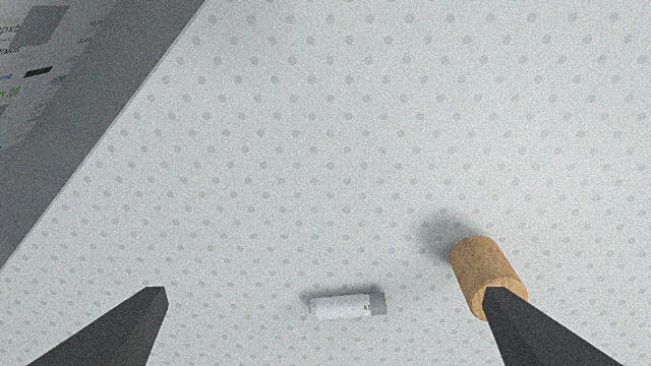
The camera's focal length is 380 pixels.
The camera sees the battery located at 348,306 at a depth of 0.25 meters.
Straight-line distance, the battery located at 348,306 to the cylinder located at 482,270: 0.09 meters.
Between the point at 42,17 and the point at 297,183, the distance is 0.69 meters.
The image puts the point at 309,138 at a depth of 0.22 meters.
Measured from the camera, the cylinder located at 482,270 is 0.21 meters away.
In this image, the depth of the point at 454,206 is roughly 0.23 meters.
Measured from the camera, the point at 578,172 is 0.22 meters away.
